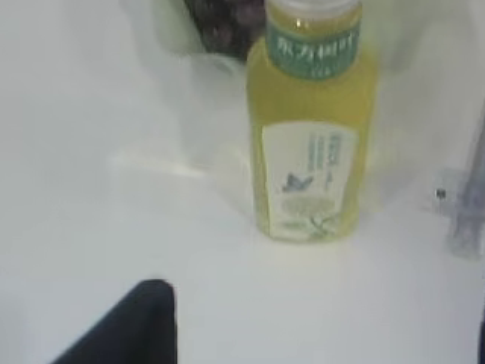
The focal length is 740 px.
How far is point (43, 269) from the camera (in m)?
0.425
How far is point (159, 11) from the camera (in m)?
0.471
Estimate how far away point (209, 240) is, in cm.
43.8
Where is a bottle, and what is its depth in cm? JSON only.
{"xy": [311, 81], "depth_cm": 32.5}
